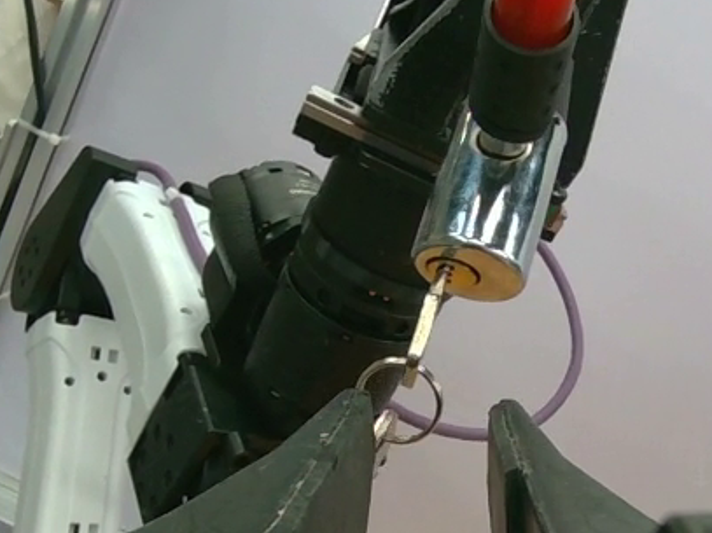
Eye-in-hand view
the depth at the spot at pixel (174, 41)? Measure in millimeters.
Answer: Estimated at 666 millimeters.
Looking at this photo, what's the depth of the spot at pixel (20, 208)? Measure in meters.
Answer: It's about 0.681 meters away.
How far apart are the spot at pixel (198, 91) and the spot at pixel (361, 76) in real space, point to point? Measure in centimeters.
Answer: About 44.3 centimeters.
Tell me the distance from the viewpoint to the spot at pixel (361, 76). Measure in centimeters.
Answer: The spot at pixel (361, 76) sits about 25.5 centimeters away.
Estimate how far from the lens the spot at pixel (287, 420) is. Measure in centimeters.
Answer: Roughly 27.3 centimeters from the viewpoint.
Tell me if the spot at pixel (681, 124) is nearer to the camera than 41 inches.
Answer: yes
